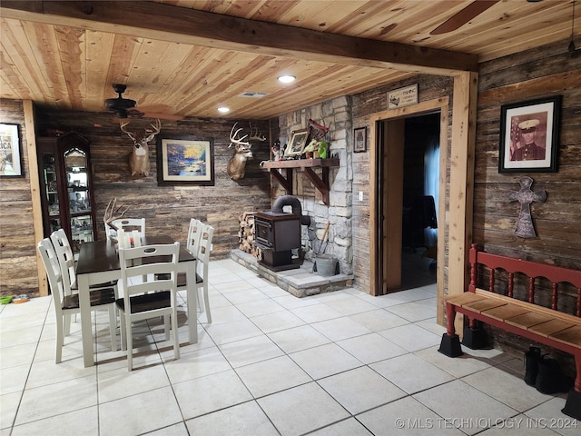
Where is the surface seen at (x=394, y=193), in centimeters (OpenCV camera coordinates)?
(123, -30, 453)

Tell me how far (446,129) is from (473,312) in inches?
63.2

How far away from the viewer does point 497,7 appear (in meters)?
2.06

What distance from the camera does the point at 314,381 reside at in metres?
2.68

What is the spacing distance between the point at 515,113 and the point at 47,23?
301cm

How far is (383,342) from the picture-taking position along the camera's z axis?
3.26m

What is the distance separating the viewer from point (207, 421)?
2266 millimetres

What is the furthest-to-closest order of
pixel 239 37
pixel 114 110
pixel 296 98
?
pixel 296 98 → pixel 114 110 → pixel 239 37

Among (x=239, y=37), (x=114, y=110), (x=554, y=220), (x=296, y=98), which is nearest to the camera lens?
(x=239, y=37)

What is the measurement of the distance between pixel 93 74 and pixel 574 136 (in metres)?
3.86

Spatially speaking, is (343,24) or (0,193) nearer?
(343,24)

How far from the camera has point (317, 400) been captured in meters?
2.46

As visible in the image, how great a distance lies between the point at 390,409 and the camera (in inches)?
92.4

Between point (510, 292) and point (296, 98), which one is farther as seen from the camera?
point (296, 98)

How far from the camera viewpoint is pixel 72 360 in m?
3.04

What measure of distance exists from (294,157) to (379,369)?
329cm

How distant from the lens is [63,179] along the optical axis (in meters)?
4.86

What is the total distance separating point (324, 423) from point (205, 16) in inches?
94.2

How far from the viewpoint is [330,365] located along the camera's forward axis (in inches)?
114

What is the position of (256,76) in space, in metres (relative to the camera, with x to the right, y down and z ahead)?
(-0.33, -1.35, 3.67)

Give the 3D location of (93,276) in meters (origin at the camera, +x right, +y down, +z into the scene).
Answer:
(-1.50, 0.45, 2.91)

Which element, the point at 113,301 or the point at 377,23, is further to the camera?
the point at 113,301

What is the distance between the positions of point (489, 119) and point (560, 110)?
51cm
